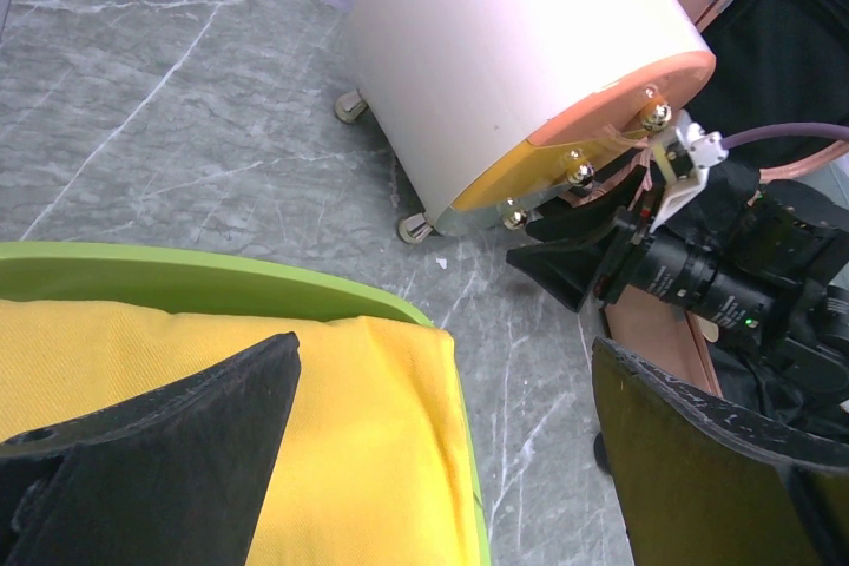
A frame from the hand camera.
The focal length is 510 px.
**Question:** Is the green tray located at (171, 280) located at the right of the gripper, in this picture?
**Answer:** no

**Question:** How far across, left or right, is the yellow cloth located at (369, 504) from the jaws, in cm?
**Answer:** 4.2 cm to the left

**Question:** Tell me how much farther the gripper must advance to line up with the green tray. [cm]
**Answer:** about 7.8 cm

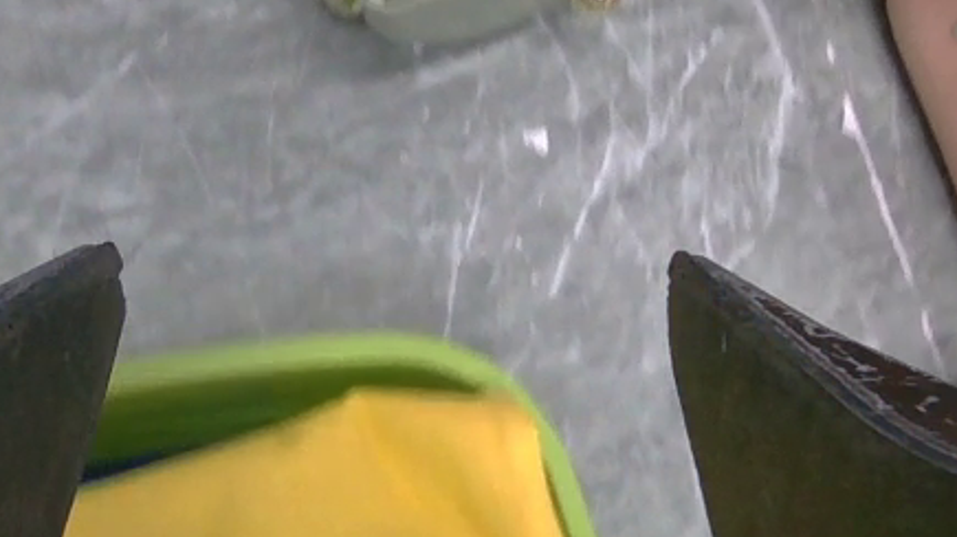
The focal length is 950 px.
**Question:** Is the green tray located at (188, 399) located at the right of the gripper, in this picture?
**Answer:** no

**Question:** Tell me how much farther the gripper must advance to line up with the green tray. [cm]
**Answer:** about 4.0 cm

